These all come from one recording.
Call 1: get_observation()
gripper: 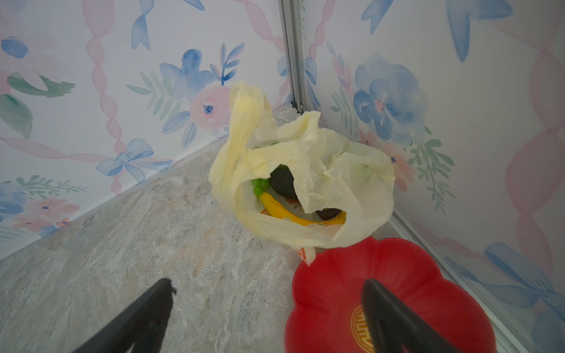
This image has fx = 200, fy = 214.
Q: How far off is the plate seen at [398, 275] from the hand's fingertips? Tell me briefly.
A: 31.7cm, roughly.
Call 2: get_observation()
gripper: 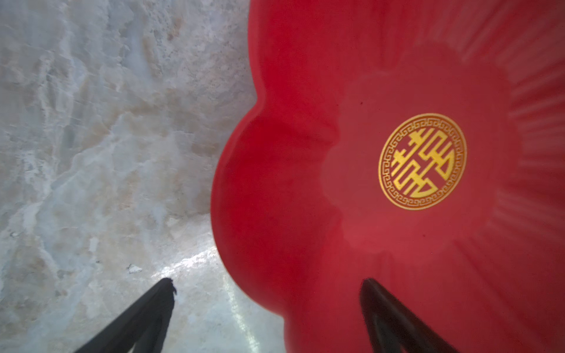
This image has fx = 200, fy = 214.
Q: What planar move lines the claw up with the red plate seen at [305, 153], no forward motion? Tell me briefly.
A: Move 2.0cm right and 4.6cm up.
